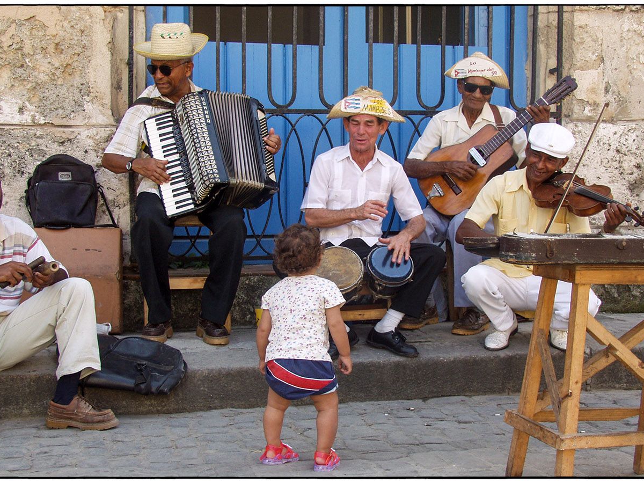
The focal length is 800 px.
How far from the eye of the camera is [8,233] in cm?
371

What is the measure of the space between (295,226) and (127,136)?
1709 mm

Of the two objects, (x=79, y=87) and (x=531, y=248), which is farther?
(x=79, y=87)

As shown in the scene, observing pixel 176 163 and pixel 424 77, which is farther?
pixel 424 77

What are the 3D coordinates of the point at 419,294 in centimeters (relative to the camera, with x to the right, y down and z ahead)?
(54, 29, 438)

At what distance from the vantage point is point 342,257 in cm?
417

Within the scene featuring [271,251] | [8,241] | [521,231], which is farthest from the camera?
[271,251]

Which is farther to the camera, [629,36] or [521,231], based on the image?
[629,36]

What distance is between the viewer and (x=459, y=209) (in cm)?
489

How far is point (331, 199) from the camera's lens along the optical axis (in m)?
4.57

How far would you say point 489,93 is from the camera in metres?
5.00

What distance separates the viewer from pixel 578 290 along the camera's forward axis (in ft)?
9.30

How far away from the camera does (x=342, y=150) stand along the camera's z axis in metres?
4.63

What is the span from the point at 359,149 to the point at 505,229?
3.05 feet

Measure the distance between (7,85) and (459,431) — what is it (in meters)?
3.21

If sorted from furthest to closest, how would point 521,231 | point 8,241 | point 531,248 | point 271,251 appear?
1. point 271,251
2. point 521,231
3. point 8,241
4. point 531,248

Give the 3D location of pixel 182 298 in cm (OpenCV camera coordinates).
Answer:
(-84, 34, 482)

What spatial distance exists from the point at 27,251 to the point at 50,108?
129cm

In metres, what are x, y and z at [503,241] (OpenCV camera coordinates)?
(0.64, 0.00, 2.84)

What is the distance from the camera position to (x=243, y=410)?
3.99 m

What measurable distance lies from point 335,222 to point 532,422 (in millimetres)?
1778

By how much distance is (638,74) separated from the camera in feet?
17.8

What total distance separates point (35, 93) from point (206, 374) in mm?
2044
